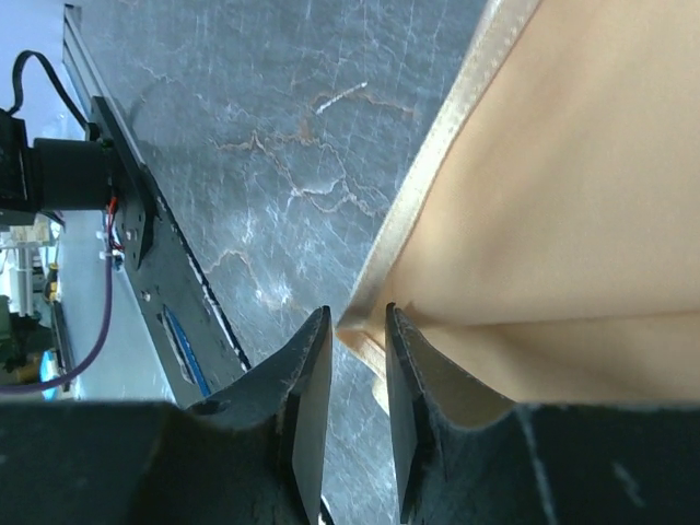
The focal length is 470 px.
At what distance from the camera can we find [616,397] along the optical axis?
11.3 cm

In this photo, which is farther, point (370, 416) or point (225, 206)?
point (225, 206)

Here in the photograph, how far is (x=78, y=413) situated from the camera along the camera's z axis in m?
0.034

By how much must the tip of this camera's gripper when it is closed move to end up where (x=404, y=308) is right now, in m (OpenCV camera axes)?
(0.017, -0.001, 0.017)

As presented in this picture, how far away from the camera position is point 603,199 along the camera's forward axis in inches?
4.40

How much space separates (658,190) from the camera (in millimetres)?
102

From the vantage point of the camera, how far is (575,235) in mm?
117

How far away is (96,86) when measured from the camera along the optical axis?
0.508m

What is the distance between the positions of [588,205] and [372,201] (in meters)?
0.082

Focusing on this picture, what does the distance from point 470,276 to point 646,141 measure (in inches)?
2.29

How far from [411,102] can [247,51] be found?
0.126m

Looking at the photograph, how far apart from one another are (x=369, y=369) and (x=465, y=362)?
5.2 cm

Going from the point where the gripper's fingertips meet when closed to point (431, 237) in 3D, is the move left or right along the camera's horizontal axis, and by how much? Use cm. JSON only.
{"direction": "right", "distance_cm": 2.4}

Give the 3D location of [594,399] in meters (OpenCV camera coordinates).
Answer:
(0.062, 0.035, 0.117)

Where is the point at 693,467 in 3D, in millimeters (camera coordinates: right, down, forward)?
(23, 14, 31)

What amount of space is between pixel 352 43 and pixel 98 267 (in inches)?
19.34

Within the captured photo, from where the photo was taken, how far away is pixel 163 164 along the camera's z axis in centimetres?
36.2

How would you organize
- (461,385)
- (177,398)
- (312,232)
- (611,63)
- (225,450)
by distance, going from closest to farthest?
(225,450) → (461,385) → (611,63) → (312,232) → (177,398)

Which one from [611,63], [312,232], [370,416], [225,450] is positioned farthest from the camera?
[312,232]

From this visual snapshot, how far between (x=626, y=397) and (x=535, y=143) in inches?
2.66

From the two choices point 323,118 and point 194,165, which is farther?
point 194,165

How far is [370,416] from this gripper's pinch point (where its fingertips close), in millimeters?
61

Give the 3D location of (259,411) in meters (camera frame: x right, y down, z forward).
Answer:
(-0.013, 0.022, 0.071)

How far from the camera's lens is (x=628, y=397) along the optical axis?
0.364ft

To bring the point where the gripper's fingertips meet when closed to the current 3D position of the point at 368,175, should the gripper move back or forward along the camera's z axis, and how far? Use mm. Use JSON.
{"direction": "forward", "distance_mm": 30}

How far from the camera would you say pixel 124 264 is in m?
0.465

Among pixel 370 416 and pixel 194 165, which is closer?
pixel 370 416
